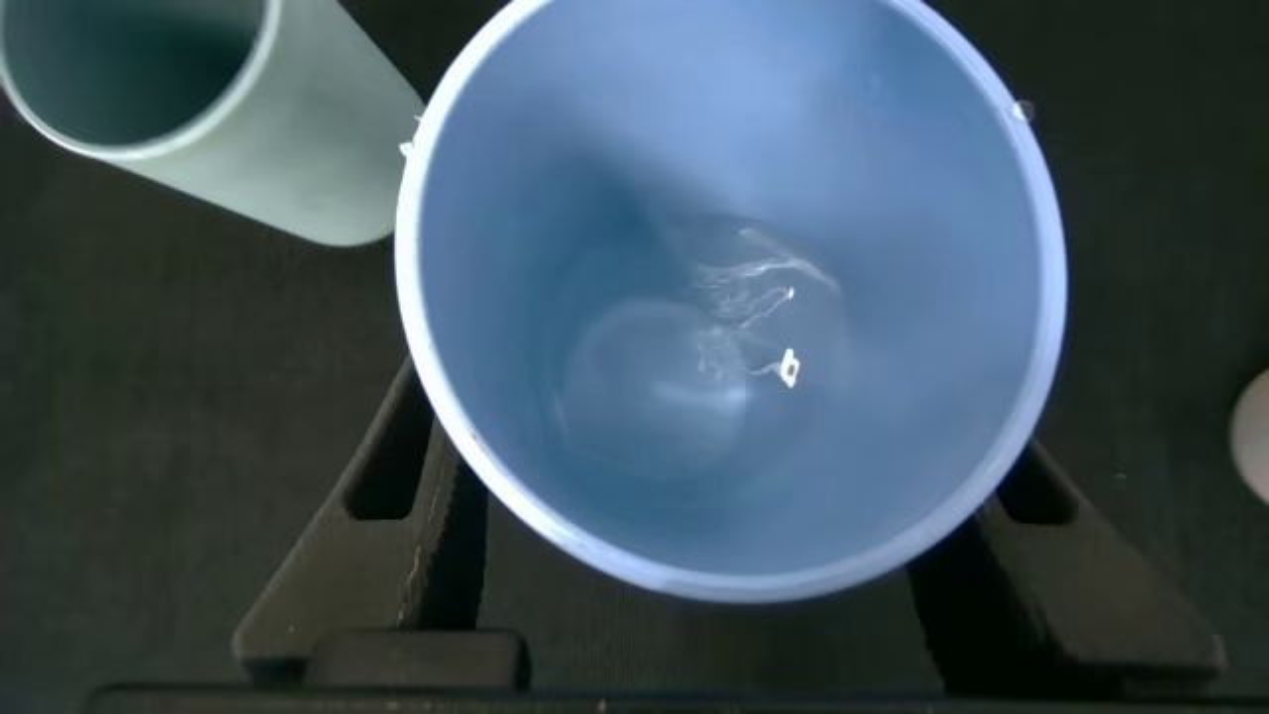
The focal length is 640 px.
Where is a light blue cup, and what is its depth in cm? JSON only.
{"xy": [734, 264], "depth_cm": 12.9}
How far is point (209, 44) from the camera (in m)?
0.187
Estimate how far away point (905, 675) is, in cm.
19.5
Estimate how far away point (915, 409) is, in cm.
9.0
